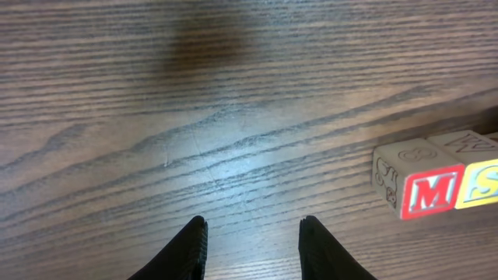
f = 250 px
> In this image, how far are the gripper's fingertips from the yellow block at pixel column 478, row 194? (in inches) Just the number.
5.0
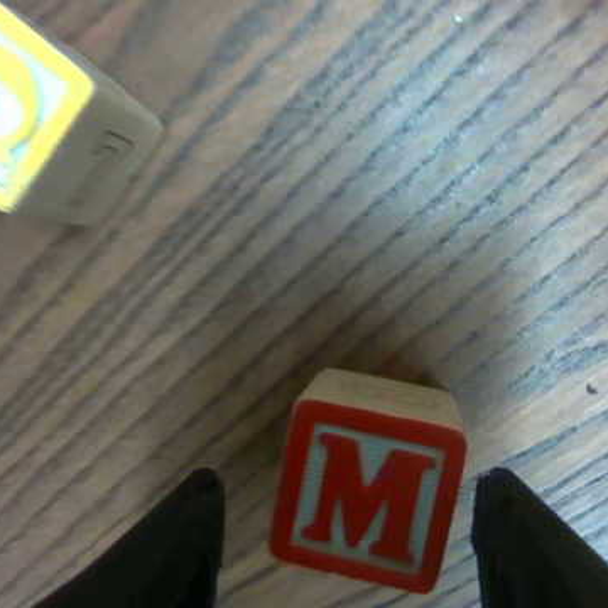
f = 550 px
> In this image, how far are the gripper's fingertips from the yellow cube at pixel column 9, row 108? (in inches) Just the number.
3.6
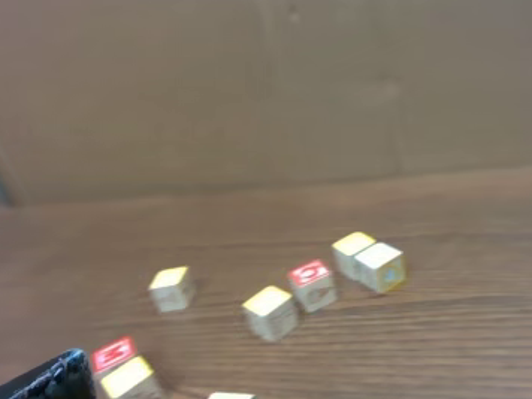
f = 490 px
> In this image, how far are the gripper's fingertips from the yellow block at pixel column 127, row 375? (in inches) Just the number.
12.4
